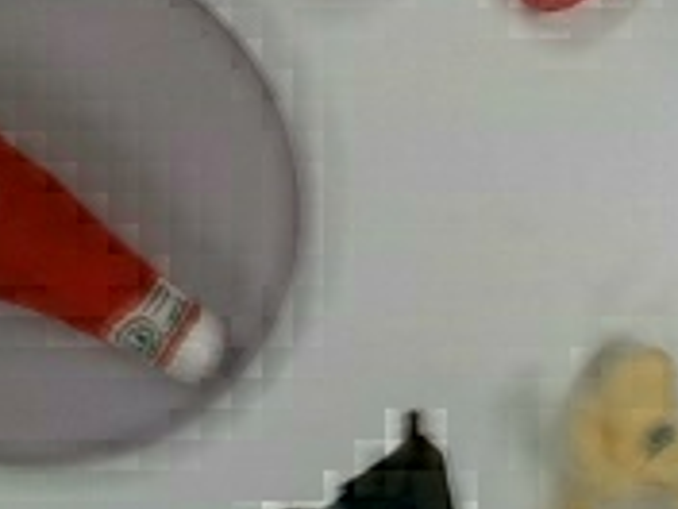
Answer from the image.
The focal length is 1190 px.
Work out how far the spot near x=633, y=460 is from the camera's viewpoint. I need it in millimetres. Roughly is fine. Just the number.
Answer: 566
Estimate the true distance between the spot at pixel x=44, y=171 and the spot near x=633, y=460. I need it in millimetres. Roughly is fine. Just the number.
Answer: 309
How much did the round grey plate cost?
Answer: I can't tell from a photo.
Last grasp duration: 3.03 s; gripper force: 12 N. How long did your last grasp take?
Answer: 3.03 s
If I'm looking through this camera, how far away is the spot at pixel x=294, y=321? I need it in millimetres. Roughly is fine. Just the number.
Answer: 576
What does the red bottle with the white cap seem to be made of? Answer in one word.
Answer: Plastic
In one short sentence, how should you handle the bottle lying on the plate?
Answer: Grip it gently around the body so you don't squeeze out whatever may be inside.
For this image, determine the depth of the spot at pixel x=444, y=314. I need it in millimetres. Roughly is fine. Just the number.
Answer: 575
